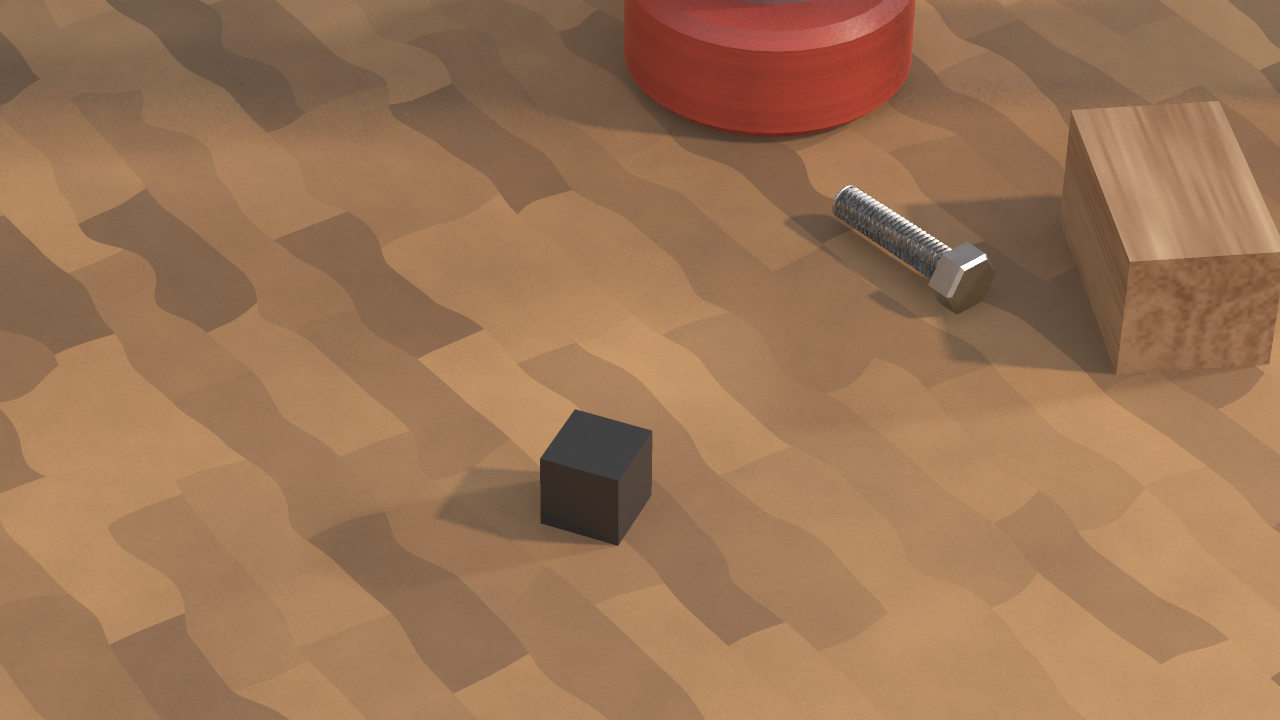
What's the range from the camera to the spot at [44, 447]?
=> 85.0 cm
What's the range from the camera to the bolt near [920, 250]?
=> 90.0 cm
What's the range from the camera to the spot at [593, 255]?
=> 91.5 cm
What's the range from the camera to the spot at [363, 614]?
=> 80.4 cm
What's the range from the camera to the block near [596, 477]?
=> 81.3 cm
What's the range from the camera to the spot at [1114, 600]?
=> 81.0 cm
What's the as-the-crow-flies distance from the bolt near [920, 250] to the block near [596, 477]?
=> 13.3 cm
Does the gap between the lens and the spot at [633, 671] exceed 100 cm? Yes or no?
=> no
